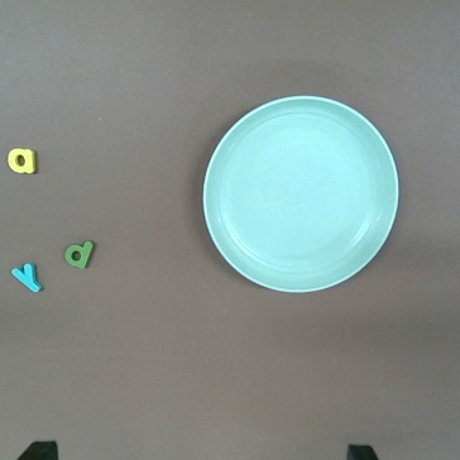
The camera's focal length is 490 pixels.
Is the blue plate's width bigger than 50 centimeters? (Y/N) N.
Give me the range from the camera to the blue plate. 51.3 centimeters.
